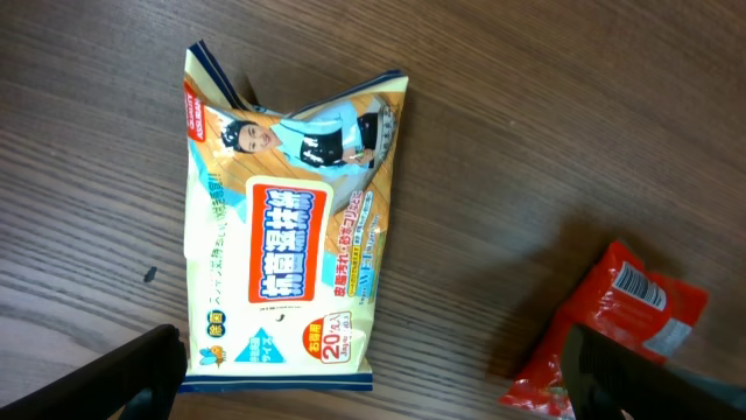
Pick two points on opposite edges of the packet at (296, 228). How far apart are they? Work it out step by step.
Actual size ≈ 12.3 cm
Opposite edges: (186, 215), (385, 239)
Apparent size = √((385 − 186)² + (239 − 215)²) = 200 px
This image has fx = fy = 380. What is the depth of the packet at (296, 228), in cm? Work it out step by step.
Depth = focal length × actual size / apparent size = 380 × 12.3 / 200 = 23.4 cm
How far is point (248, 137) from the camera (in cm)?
18.9
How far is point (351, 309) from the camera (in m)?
0.263
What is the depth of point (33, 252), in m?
0.244
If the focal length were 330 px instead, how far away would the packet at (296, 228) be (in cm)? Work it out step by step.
Depth = focal length × actual size / apparent size = 330 × 12.3 / 200 = 20.3 cm
